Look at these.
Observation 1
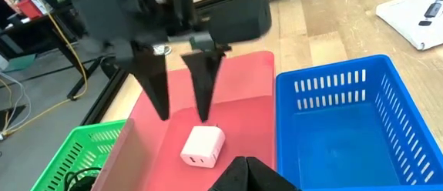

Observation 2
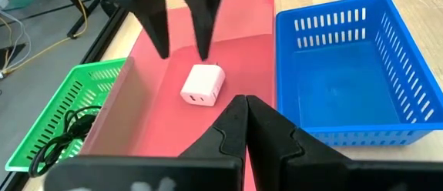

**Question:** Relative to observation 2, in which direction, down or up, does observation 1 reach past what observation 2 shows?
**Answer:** up

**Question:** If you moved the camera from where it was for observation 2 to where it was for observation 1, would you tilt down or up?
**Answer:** up

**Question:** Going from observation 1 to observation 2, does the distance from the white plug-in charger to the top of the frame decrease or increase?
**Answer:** decrease

